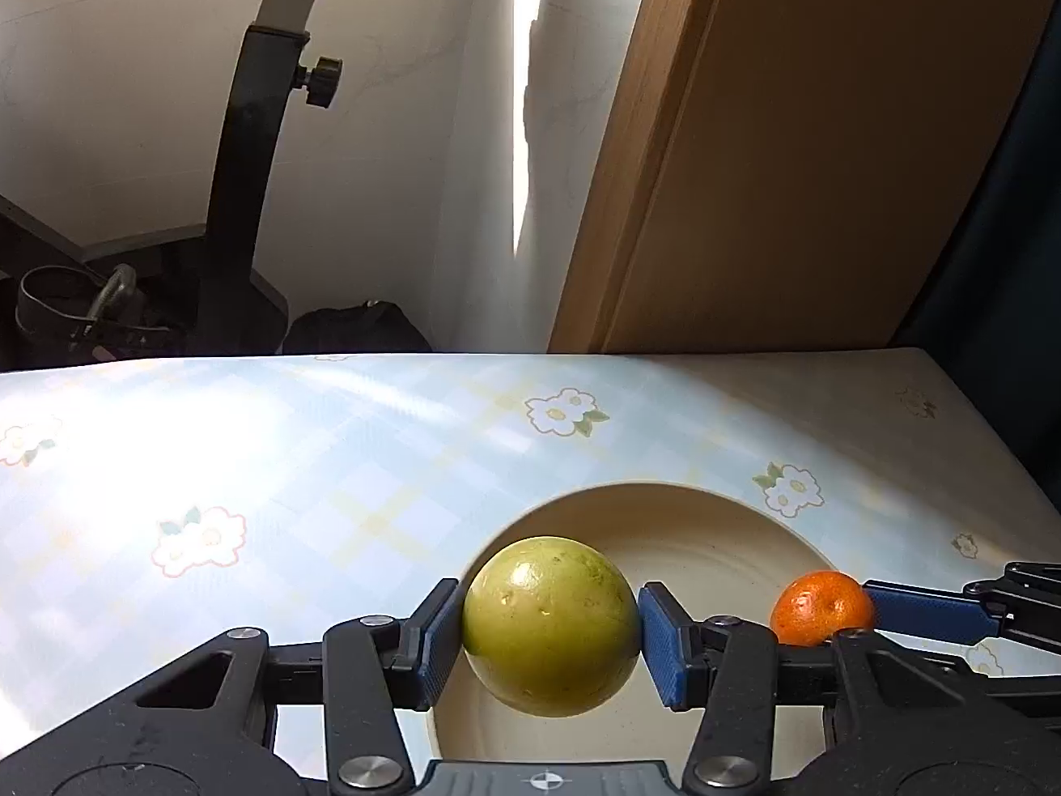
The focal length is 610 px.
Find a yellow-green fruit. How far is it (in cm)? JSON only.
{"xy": [552, 623], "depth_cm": 12.6}
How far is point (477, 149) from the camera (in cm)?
69.6
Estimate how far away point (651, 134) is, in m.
0.30
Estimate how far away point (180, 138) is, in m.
0.68
